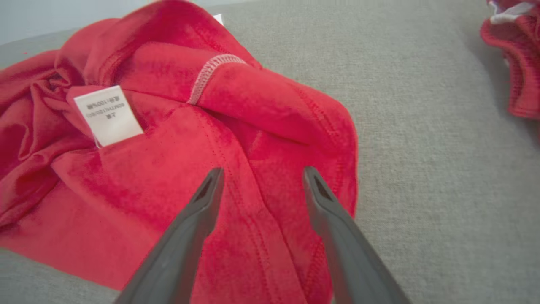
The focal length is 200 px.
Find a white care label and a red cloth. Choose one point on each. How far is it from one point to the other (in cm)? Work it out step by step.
White care label: at (103, 106), depth ≈ 12.1 cm
Red cloth: at (94, 199), depth ≈ 12.4 cm
Offset in the image plane ≈ 5.8 cm
Depth offset = 12.4 − 12.1 = 0.3 cm
Total distance = √(offset in the image plane² + depth offset²) = √(5.8² + 0.3²) = 5.8 cm
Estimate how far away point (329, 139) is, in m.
0.123
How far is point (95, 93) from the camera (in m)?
0.117
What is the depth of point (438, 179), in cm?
12.9
